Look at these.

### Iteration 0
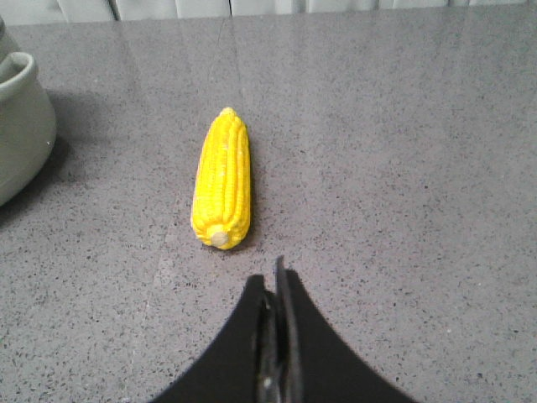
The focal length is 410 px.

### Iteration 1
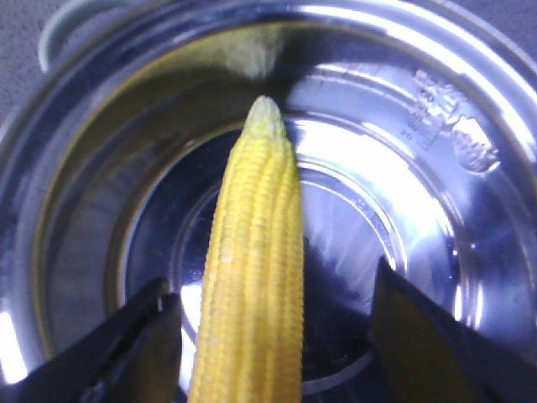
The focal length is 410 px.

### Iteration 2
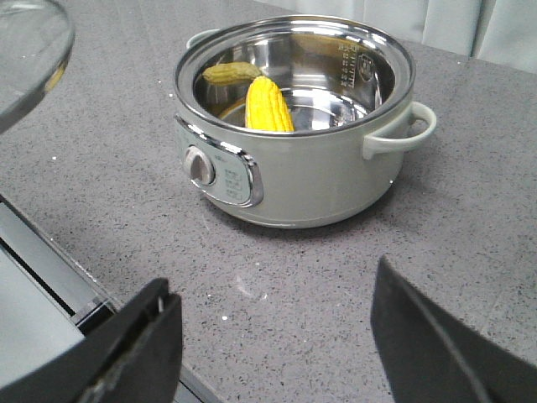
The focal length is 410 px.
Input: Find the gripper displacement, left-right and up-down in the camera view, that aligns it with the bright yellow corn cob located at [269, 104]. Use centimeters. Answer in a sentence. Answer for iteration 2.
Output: Aiming the tool tip at the bright yellow corn cob located at [269, 104] without moving forward requires 0.1 cm left and 0.3 cm up.
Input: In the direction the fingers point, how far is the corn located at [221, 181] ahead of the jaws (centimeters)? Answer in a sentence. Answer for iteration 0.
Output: The approach depth from the fingertips to the corn located at [221, 181] is about 22.8 cm.
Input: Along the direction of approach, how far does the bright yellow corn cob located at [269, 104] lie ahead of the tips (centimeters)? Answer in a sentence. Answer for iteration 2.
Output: In the gripper's forward direction, the gap from the tips to the bright yellow corn cob located at [269, 104] measures 35.0 cm.
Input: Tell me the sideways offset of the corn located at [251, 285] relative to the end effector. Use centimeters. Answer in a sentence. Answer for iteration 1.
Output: The off-center distance of the corn located at [251, 285] from the gripper centerline is 0.9 cm left.
